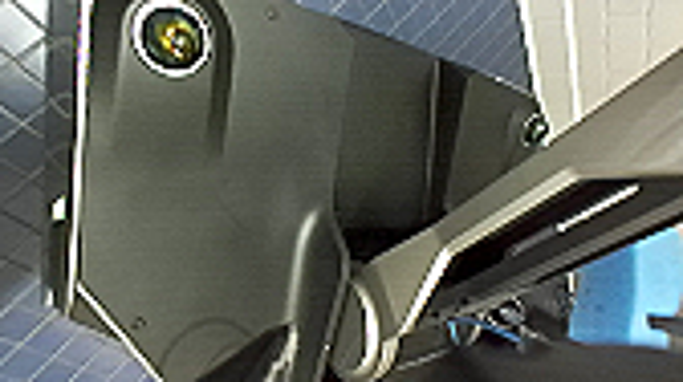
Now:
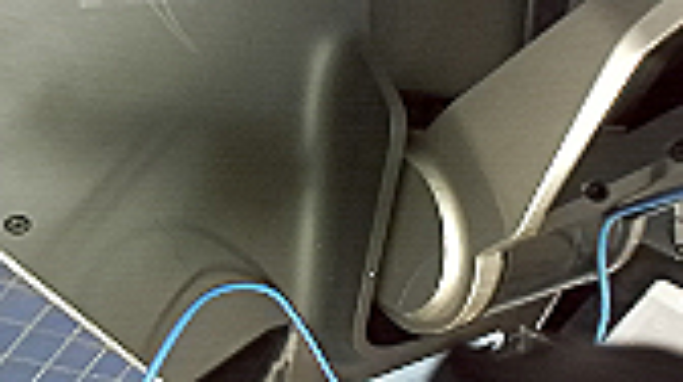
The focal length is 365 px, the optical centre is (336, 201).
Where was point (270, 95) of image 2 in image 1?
[276, 245]
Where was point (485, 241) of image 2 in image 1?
[387, 333]
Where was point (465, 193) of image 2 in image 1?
[378, 307]
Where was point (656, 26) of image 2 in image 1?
[455, 248]
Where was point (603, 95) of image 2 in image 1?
[435, 274]
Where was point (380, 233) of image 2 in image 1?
[332, 324]
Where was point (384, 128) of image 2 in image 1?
[338, 267]
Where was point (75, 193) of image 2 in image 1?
[170, 304]
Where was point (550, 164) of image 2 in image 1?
[414, 300]
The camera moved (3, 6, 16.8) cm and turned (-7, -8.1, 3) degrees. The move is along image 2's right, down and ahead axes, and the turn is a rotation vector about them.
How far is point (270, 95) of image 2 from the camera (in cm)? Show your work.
In image 1: (276, 245)
Lens distortion: small
Without the rotation = (276, 245) rotated by (7, 8.1, -3) degrees = (330, 202)
Parallax in y = 202 - 95 = 107 px
Pixels from centre = 202 - 201 = 1 px
Depth = (focal length * move down - pixels from centre * move ahead) / parallax = (365 * 6 - 1 * 16.8) / 107 = (2190 - 16.8) / 107 = 2173.2 / 107 = 20.3 cm
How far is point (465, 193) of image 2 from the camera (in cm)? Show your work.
In image 1: (378, 307)
Lens distortion: small
Without the rotation = (378, 307) rotated by (7, 8.1, -3) degrees = (434, 259)
Parallax in y = 259 - 193 = 66 px
Pixels from centre = 259 - 201 = 58 px
Depth = (focal length * move down - pixels from centre * move ahead) / parallax = (365 * 6 - 58 * 16.8) / 66 = (2190 - 974.4) / 66 = 1215.6 / 66 = 18.4 cm
